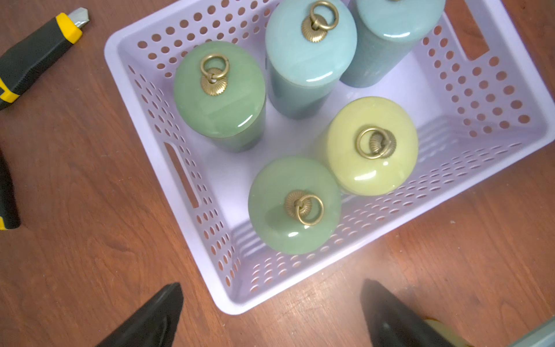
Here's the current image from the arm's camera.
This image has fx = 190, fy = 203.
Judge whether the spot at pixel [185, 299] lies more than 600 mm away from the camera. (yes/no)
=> No
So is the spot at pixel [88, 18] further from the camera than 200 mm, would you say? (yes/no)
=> Yes
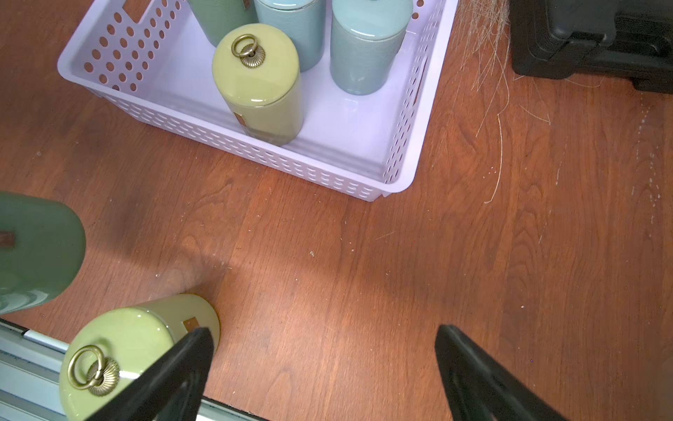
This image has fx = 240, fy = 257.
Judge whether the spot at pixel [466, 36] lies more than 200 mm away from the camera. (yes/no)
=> Yes
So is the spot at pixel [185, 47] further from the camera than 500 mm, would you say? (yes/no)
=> No
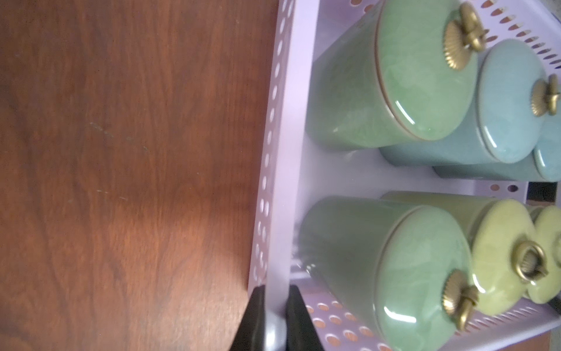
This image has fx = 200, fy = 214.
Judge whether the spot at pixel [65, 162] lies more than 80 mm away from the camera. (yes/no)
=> Yes
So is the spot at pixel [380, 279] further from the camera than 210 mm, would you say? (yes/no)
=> No
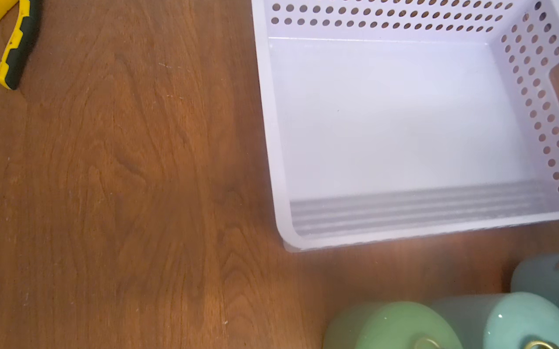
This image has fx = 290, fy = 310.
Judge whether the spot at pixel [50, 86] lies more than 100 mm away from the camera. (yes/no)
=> Yes
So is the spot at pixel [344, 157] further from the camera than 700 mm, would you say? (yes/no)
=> No
